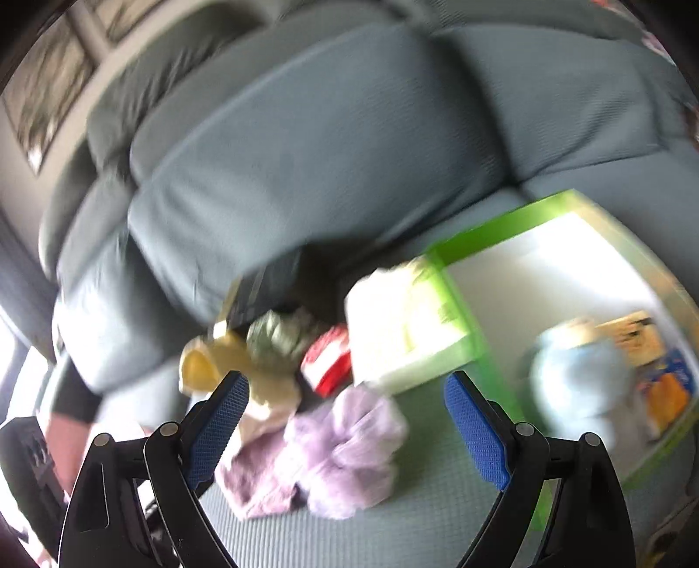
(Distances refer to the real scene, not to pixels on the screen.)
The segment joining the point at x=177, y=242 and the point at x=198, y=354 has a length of 23.3 centimeters.
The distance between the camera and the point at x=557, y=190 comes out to 32.4 centimeters.
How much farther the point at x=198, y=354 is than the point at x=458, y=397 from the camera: 19.7 centimeters.
